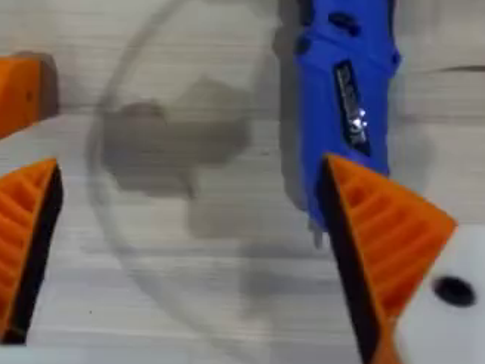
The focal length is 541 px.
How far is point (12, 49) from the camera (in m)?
0.325
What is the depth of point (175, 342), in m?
0.358
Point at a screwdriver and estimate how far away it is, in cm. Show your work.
Location: (348, 52)
Edge pixels: (296, 57), (398, 53)
Size in the image = sqrt((398 - 296)**2 + (57 - 53)**2) = 102 px
Real size ~ 5.3 cm
Distance from the camera = focal length * real size / size in the image = 541 * 5.3 / 102 = 28.1 cm
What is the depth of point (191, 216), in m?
0.340
